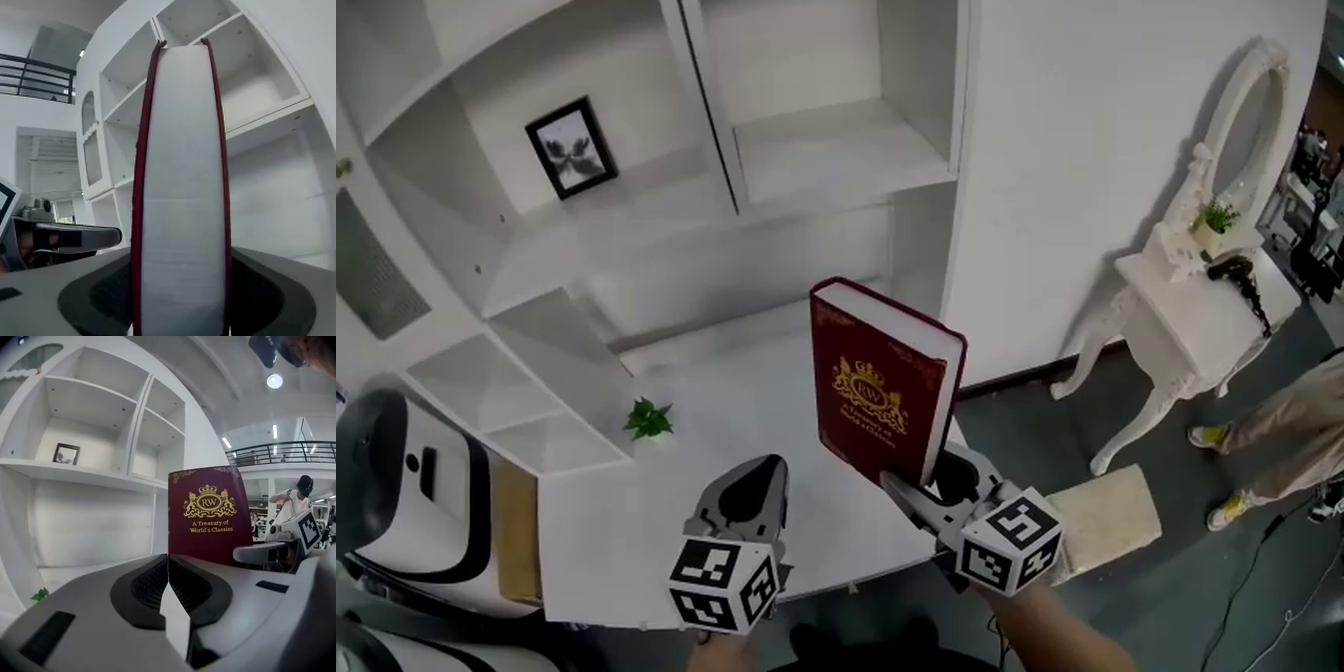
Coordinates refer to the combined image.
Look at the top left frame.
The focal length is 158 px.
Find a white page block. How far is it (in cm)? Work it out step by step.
Location: (184, 206)
Endpoints: (144, 198), (223, 198)
Apparent size = 223 − 144 = 79 px
Physical size ≈ 4.4 cm
Distance from the camera = focal length × physical size / apparent size = 158 × 4.4 / 79 = 8.8 cm
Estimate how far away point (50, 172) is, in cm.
314.6
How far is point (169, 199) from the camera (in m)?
0.09
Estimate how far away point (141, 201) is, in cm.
8.4
